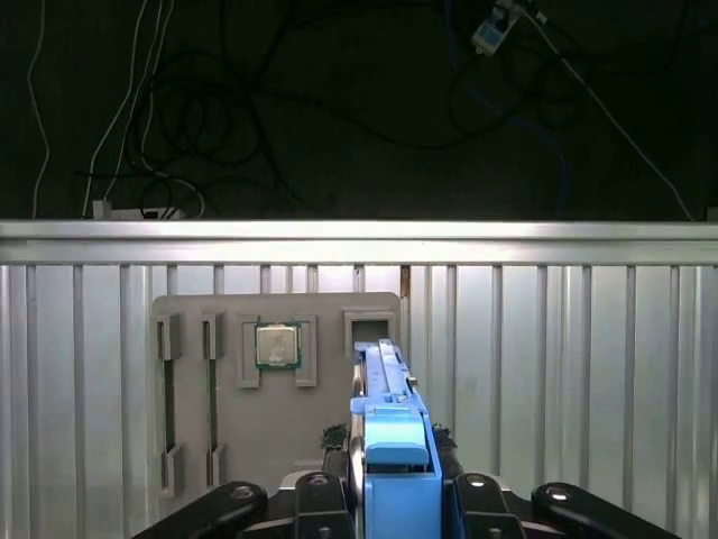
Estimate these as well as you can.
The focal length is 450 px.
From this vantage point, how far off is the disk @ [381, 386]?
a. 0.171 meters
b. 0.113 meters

a

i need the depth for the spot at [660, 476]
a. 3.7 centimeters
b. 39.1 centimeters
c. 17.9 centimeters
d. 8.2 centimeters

b

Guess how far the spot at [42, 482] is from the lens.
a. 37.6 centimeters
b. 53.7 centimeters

a

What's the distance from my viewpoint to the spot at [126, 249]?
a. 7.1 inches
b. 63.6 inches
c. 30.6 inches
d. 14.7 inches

d

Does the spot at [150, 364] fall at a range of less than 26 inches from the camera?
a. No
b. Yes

b

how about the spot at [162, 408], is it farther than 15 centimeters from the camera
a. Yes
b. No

a

